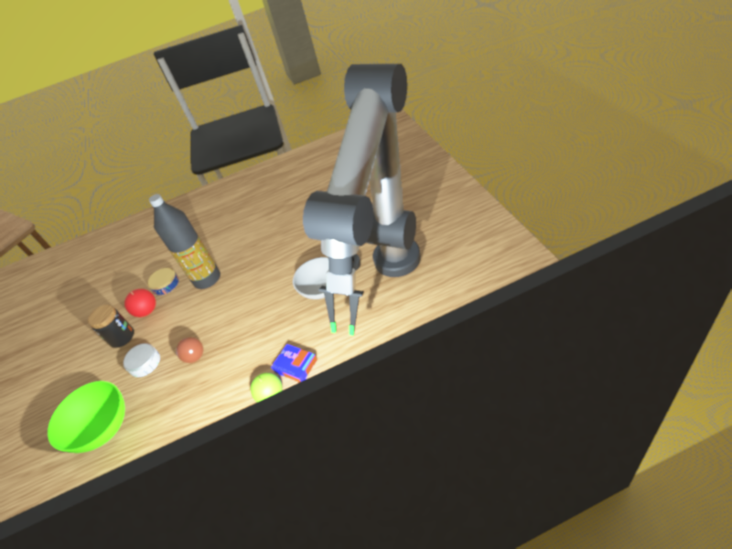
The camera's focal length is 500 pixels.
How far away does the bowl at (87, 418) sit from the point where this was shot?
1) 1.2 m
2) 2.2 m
1
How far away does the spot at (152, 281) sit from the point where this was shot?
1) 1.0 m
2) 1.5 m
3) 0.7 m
2
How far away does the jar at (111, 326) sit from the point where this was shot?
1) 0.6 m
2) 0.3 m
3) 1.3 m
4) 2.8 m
3
